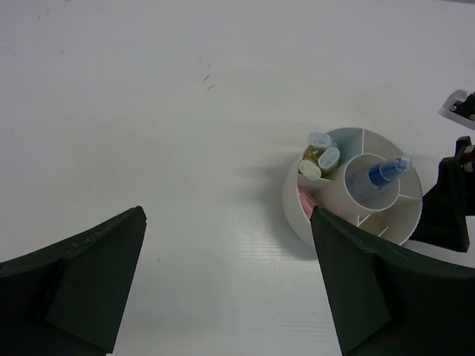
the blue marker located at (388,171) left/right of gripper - right
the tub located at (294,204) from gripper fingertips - 203 mm
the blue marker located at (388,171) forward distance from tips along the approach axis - 105 mm
